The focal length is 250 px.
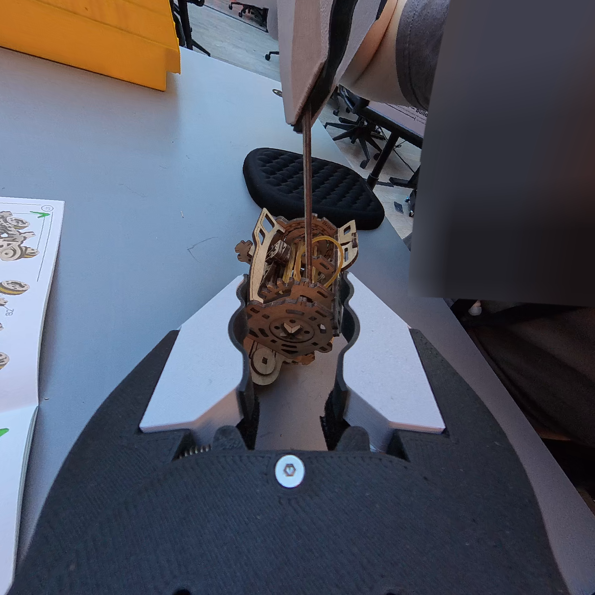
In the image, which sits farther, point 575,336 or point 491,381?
point 491,381

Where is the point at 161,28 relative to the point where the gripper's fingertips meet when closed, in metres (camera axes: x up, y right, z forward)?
(0.297, -0.157, 0.137)

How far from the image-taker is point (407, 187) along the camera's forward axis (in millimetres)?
2517

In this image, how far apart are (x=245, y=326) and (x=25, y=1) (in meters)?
0.421

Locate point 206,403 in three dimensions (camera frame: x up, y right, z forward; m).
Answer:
(-0.029, -0.025, 0.067)

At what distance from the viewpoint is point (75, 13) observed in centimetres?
26.4

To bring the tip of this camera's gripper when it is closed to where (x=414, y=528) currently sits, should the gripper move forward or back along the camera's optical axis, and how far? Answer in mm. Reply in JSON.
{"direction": "back", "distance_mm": 110}

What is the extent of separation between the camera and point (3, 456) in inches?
4.04

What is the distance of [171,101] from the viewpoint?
337mm

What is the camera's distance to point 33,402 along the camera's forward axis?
119 millimetres

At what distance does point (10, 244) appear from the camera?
6.18 inches

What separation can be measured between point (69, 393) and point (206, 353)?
10.0 cm

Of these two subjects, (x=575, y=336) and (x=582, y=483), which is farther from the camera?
(x=582, y=483)

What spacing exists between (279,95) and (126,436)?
24.72 inches

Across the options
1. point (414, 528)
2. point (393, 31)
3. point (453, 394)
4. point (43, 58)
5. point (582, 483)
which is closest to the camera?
point (414, 528)

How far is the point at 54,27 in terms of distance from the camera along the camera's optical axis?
0.269 meters

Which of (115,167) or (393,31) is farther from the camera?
(393,31)

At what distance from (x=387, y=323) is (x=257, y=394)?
3.97 inches

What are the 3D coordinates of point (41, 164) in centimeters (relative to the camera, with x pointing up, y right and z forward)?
(10.8, -20.7, 20.2)

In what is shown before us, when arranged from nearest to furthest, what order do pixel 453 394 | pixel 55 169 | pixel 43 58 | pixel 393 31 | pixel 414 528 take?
1. pixel 414 528
2. pixel 453 394
3. pixel 55 169
4. pixel 393 31
5. pixel 43 58

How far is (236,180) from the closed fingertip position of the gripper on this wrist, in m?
0.191

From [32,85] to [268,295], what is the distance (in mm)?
356

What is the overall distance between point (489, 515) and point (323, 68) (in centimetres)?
15.6

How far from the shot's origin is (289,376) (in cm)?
17.2

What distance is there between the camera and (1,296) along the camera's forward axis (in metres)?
0.136

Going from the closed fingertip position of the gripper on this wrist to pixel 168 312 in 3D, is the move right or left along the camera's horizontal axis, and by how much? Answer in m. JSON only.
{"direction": "left", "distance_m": 0.086}

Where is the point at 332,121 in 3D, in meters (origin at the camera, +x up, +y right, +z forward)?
(1.949, 0.390, 2.766)
